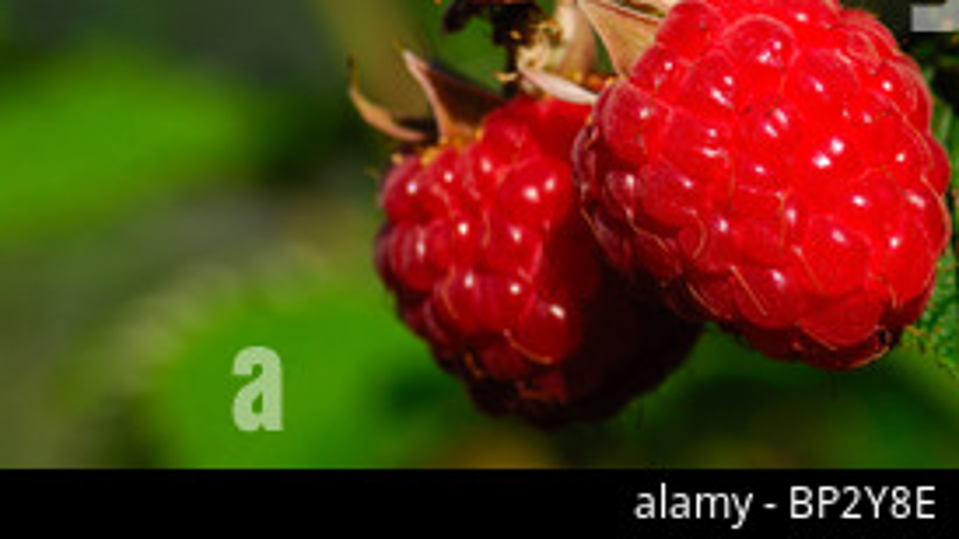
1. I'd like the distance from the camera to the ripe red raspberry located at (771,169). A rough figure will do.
12 centimetres.
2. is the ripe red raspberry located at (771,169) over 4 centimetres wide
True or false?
False.
